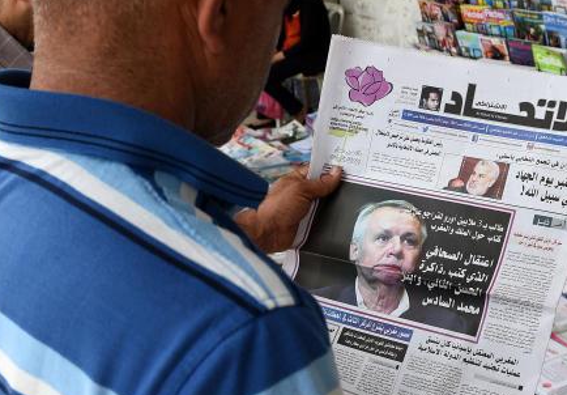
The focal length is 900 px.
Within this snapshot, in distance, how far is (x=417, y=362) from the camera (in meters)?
1.08

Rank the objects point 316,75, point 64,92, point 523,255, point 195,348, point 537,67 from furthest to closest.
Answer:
point 316,75
point 537,67
point 523,255
point 64,92
point 195,348

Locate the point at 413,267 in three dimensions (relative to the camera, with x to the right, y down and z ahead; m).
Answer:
(0.17, 0.09, 1.14)

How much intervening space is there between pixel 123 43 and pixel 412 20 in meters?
4.28

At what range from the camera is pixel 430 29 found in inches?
140

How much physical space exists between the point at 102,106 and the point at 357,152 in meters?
0.61

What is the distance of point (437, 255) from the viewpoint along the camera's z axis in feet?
3.70

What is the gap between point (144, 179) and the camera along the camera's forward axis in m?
0.65

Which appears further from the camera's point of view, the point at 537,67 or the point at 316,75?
the point at 316,75

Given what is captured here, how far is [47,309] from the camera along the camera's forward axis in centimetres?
63

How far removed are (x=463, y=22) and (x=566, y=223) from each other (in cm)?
247

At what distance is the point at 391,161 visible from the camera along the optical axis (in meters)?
1.20

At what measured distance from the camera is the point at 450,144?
3.82ft

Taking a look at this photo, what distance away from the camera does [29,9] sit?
5.73 feet

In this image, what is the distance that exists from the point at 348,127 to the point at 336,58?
10 cm

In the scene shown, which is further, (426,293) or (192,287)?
(426,293)

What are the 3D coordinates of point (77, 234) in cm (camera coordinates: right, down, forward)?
(-14, 3, 62)

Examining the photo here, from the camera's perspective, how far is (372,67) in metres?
1.22

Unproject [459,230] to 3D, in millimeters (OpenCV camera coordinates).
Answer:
(223, 42, 1127)

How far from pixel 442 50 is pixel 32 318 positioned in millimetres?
3109

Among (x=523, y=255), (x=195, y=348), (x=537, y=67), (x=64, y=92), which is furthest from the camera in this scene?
(x=537, y=67)

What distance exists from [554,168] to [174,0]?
604 mm

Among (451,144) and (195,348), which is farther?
(451,144)
